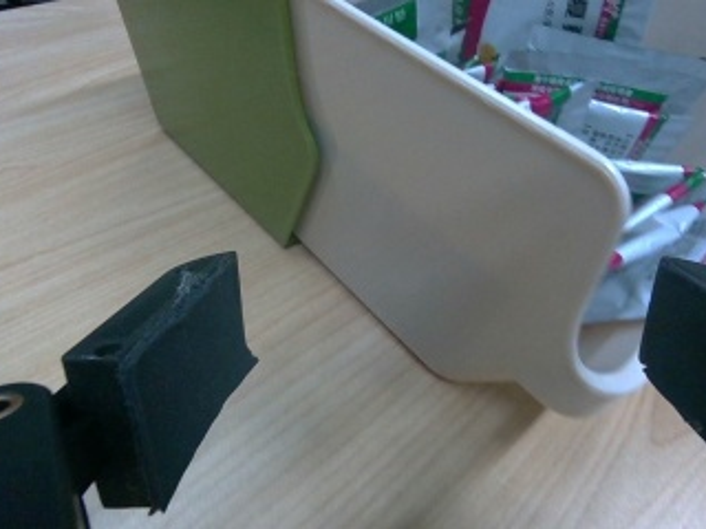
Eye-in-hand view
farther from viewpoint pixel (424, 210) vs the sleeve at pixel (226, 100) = the sleeve at pixel (226, 100)
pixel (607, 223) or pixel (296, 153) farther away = pixel (296, 153)
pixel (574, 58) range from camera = 18.3 centimeters
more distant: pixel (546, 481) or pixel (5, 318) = pixel (5, 318)
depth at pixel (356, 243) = 16.8 centimeters
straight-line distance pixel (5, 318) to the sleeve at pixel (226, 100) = 11.8 centimeters
